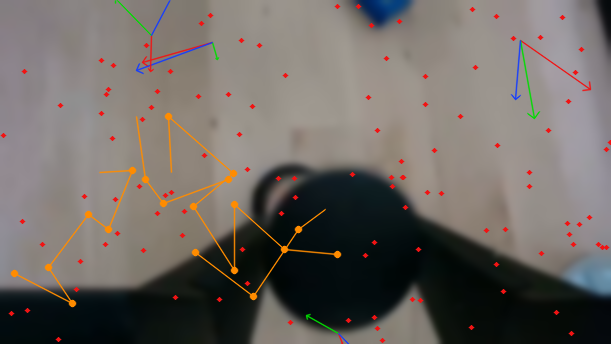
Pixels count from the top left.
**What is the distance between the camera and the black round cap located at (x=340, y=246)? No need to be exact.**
Depth: 7 centimeters.

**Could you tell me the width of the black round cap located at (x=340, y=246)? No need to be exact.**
I'd estimate 4 centimeters.

